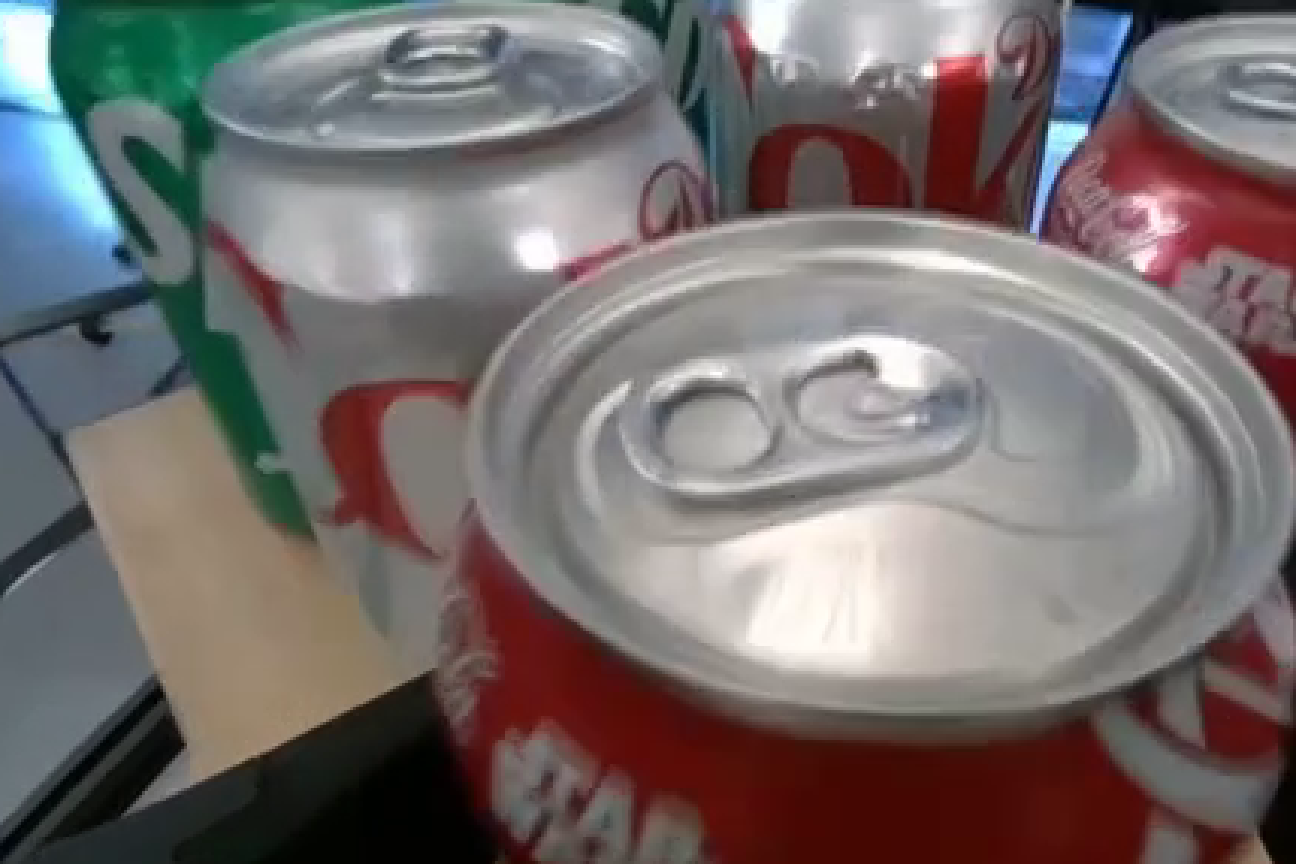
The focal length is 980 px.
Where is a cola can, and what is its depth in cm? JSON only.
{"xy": [454, 158], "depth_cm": 10.1}
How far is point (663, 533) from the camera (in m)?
0.071
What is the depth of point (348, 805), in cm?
7.3
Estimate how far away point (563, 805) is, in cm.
7.1
